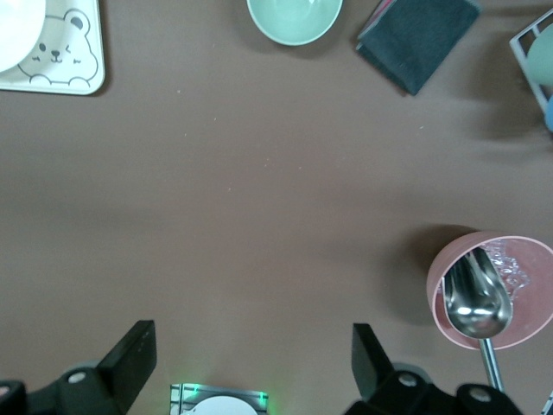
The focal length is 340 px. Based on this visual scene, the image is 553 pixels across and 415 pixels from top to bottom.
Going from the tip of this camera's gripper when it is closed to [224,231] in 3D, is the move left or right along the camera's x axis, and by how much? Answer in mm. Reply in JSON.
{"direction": "left", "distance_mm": 81}

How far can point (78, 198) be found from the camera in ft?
1.78

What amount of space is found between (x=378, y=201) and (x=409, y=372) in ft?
1.51

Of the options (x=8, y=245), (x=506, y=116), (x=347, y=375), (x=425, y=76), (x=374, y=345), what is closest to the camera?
(x=374, y=345)

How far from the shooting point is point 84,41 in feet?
1.54

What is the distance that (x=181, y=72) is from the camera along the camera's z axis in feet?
1.59

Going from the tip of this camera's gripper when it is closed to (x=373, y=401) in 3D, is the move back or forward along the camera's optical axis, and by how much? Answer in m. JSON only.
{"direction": "back", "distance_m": 0.072}

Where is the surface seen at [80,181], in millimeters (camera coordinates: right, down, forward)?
(-319, -45, 534)

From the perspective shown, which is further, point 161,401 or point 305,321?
point 161,401

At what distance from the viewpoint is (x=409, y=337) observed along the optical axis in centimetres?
63.3

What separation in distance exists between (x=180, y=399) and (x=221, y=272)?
0.31 metres

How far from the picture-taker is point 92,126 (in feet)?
1.67

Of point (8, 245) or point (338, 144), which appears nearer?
point (338, 144)

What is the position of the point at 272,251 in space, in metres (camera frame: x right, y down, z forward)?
(-0.011, 0.072, 0.576)

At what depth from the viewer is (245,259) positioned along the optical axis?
581mm

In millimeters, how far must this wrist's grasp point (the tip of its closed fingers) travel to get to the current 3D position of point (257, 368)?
555

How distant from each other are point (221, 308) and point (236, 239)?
14.2 cm

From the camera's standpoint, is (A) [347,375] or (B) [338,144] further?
(A) [347,375]

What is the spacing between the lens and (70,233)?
22.09 inches

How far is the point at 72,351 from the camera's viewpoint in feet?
2.10

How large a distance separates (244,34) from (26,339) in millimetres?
675

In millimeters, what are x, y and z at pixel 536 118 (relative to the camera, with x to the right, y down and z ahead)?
(394, -139, 507)

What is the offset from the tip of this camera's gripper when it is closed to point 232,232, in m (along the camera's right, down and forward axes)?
(-0.067, -0.021, 0.401)

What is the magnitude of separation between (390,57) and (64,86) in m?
0.47

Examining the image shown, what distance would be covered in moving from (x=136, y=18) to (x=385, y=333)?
26.15 inches

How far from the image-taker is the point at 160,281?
0.59 metres

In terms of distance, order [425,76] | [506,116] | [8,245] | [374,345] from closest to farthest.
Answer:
[374,345] → [425,76] → [506,116] → [8,245]
